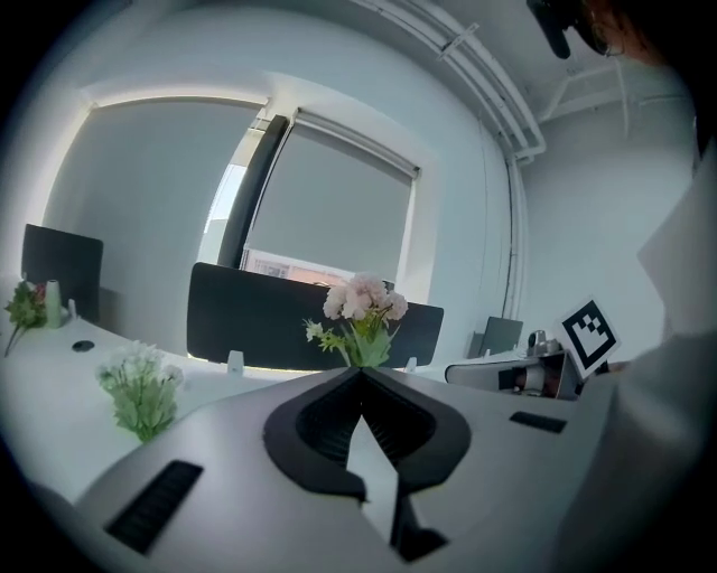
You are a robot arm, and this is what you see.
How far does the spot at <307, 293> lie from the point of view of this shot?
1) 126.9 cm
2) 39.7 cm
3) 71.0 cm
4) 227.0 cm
2)
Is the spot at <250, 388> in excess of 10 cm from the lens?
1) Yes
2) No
1)
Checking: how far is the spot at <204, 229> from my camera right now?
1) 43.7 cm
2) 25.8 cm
1)
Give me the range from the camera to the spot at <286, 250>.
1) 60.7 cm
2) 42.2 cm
1)
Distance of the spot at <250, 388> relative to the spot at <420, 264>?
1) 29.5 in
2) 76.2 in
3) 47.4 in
1)
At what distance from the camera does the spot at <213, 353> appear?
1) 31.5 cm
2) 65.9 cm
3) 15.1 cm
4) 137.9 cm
1)
